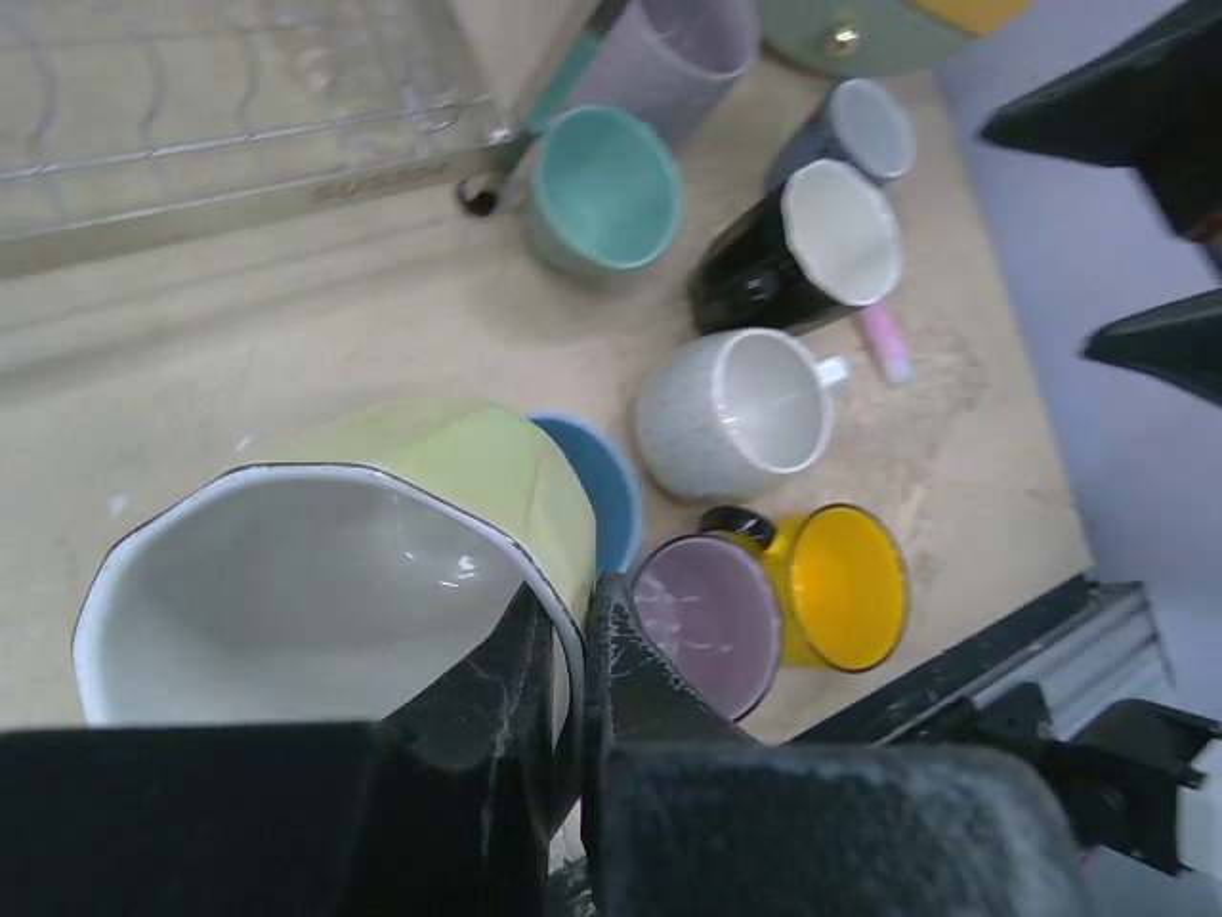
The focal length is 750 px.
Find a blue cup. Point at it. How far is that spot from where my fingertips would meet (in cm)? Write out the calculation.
Where the fingertips would meet: at (579, 590), depth ≈ 14.8 cm
Blue cup: at (600, 463), depth ≈ 31.8 cm
Ahead = object depth - fingertip depth = 31.8 - 14.8 = 17.0 cm
Right of the fingertips ≈ 0.0 cm
Down from the fingertips ≈ -2.6 cm
Total distance = sqrt(ahead^2 + right^2 + down^2) = sqrt(17.0^2 + 0.0^2 + (-2.6)^2) = 17.2 cm
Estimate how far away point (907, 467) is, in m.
0.56
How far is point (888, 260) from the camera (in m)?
0.42
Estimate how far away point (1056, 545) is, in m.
0.64
